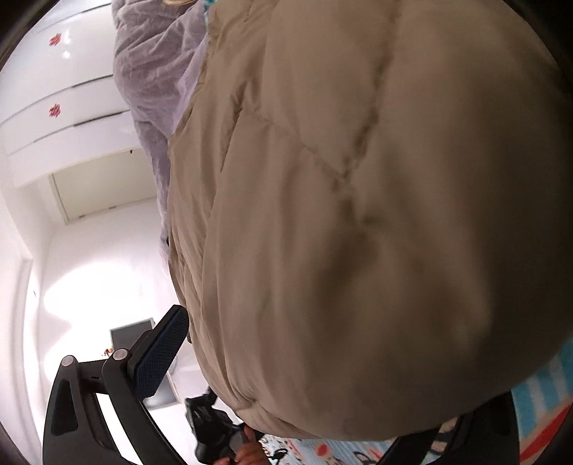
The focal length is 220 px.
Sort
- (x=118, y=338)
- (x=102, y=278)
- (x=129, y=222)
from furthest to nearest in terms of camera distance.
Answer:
1. (x=129, y=222)
2. (x=102, y=278)
3. (x=118, y=338)

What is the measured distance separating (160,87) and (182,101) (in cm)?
13.6

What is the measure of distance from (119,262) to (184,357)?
119.4 centimetres

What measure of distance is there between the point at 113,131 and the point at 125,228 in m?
1.197

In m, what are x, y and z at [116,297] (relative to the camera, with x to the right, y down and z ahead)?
(-1.551, 0.570, 1.506)

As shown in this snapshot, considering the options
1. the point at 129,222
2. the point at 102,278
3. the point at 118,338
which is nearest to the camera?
the point at 118,338

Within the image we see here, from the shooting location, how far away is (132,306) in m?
1.516

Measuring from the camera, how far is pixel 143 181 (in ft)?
7.382

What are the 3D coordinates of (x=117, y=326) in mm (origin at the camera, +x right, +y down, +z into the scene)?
(-1338, 732, 1248)

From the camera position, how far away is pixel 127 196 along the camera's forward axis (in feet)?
7.385

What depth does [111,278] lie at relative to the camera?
160.9cm

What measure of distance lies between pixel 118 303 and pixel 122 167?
1488 millimetres

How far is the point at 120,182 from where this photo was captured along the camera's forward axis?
203.0 centimetres

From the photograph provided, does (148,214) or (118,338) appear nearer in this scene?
(118,338)

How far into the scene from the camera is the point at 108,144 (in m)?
1.377

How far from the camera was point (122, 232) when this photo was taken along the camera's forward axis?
79.95 inches

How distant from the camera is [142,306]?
155.6 centimetres

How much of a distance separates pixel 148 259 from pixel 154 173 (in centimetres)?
156.2

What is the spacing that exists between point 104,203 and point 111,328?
164.0 cm

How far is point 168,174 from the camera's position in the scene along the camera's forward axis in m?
0.716

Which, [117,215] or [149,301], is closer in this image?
[149,301]

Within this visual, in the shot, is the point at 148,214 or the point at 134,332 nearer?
the point at 134,332

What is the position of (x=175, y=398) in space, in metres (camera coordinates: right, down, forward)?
(-0.731, 1.084, 1.008)
